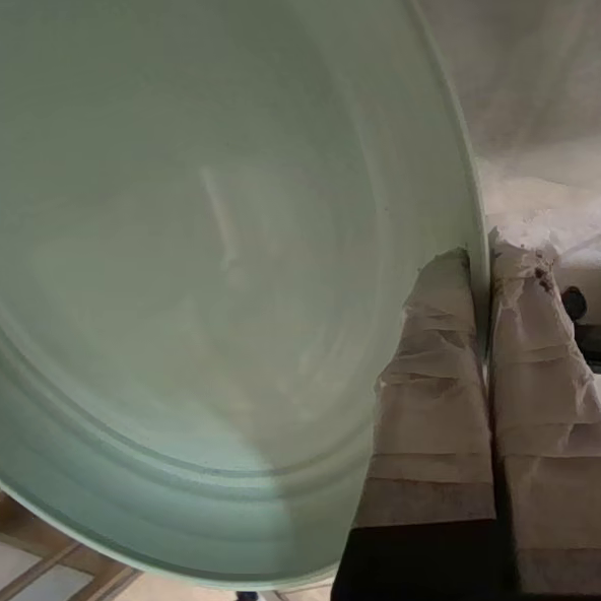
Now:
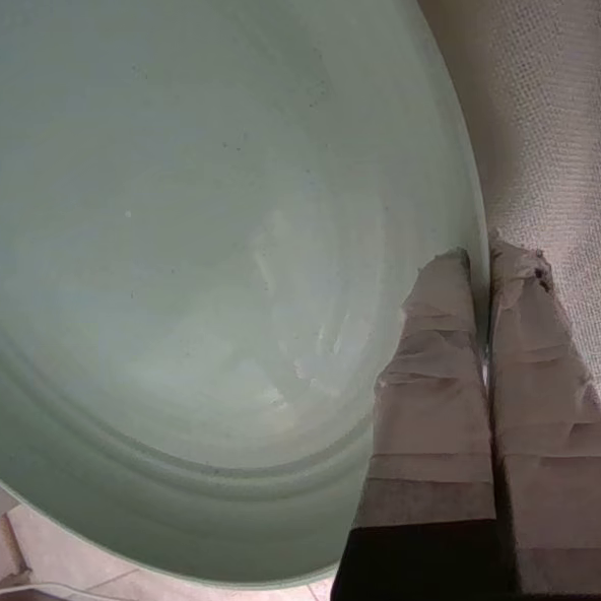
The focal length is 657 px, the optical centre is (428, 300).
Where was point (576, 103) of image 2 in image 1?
out of view
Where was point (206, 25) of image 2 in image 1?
out of view
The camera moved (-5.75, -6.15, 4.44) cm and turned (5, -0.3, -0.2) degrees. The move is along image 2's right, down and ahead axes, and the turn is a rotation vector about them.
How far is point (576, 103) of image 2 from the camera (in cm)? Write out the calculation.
Same point in image 1: out of view, so can't triangulate
Depth by eye ~ 12.0 cm
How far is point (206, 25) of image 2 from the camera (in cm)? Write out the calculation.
Same point in image 1: out of view, so can't triangulate
Depth by eye ~ 14.8 cm
